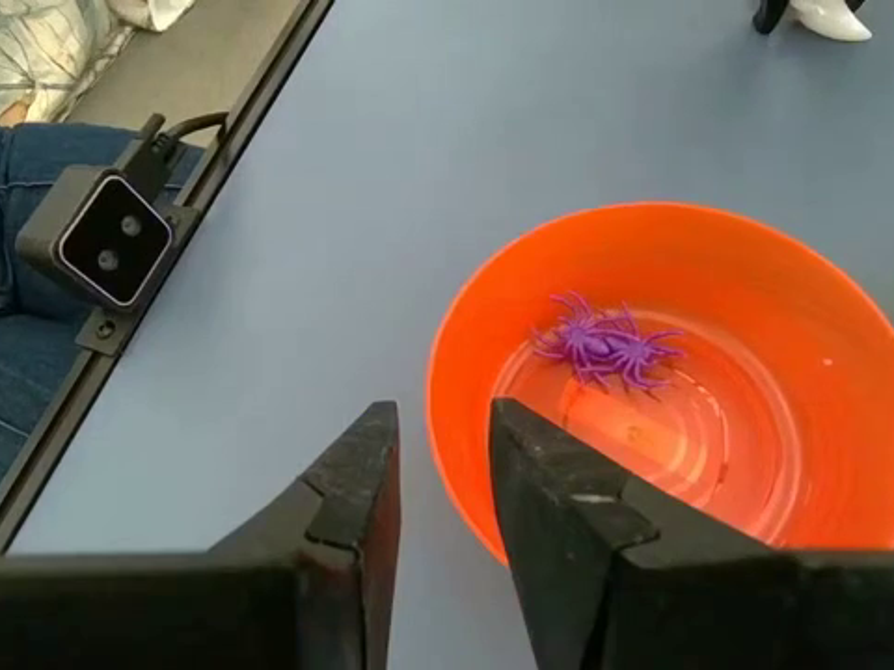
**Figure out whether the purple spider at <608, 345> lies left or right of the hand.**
From what I can see, right.

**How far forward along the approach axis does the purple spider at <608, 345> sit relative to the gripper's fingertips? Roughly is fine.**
The purple spider at <608, 345> is 9 centimeters ahead.

